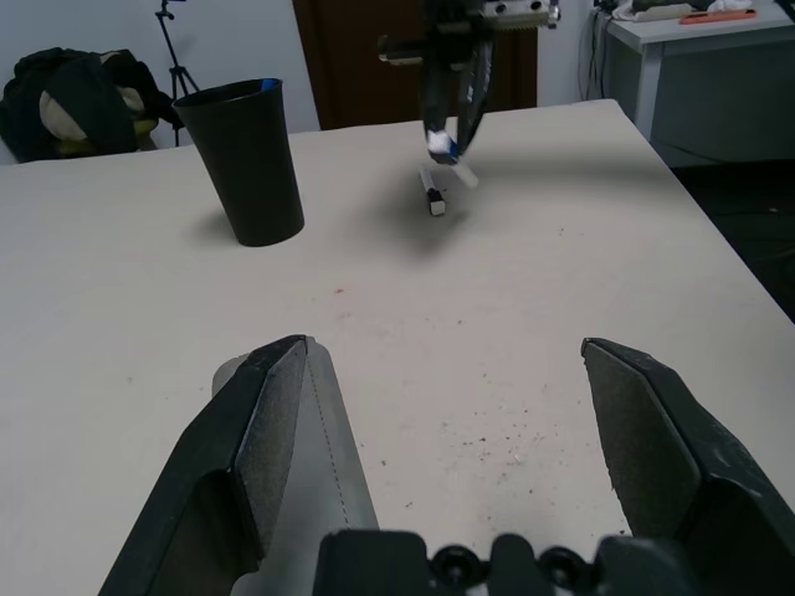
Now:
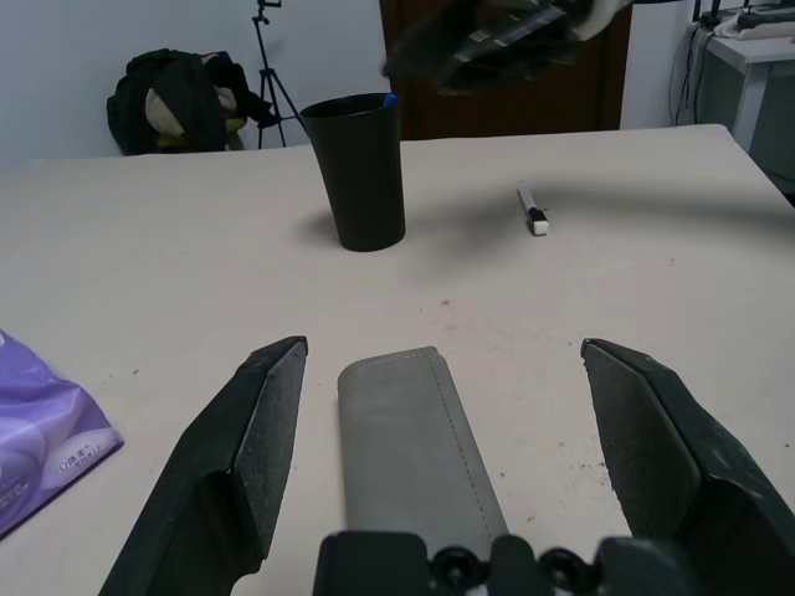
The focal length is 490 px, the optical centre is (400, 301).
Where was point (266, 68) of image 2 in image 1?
[176, 67]
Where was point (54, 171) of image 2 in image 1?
out of view
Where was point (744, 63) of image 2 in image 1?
[640, 44]
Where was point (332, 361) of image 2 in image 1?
[218, 363]
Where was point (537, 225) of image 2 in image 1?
[433, 206]
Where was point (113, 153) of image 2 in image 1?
[8, 162]
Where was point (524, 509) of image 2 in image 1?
[406, 496]
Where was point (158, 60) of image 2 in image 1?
[50, 60]
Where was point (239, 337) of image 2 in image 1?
[120, 347]
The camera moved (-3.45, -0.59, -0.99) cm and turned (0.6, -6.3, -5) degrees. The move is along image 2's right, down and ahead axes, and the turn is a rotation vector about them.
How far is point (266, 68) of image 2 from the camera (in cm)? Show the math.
Match in image 1: (176, 67)
Lens distortion: small
Without the rotation = (176, 67) rotated by (-0.6, 6.3, 5) degrees = (259, 67)
Parallax in x = 259 − 266 = -7 px, too small to triangulate
Depth ≈ 221.9 cm
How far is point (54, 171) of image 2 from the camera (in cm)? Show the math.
Match in image 1: out of view, so can't triangulate
Depth ≈ 87.7 cm
